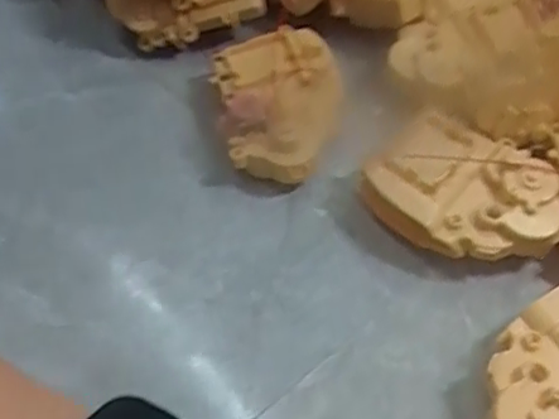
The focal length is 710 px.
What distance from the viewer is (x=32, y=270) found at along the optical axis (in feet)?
1.280

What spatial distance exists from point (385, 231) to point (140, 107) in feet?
0.593

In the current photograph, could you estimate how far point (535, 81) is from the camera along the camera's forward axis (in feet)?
1.255

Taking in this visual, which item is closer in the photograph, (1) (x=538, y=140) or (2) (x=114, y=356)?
(2) (x=114, y=356)

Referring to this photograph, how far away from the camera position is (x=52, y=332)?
0.366 metres

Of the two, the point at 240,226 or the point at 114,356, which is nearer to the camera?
the point at 114,356

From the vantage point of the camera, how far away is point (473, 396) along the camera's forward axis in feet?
1.119

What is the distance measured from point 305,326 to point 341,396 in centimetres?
4.0

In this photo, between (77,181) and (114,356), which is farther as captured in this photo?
(77,181)

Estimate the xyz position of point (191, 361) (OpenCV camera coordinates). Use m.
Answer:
(-0.044, 0.076, 0.352)

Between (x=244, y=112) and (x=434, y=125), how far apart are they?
0.107 meters

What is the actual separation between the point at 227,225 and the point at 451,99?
14.5 centimetres

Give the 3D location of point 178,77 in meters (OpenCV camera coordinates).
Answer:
(-0.067, -0.087, 0.465)

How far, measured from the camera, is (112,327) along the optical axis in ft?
1.199

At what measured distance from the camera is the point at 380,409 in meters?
0.341

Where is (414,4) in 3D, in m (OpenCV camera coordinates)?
(0.084, -0.127, 0.439)

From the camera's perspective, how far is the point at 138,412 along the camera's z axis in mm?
290

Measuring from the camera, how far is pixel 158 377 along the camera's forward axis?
34.8 cm

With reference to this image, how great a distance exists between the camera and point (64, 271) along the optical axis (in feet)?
1.270

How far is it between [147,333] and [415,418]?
140 mm
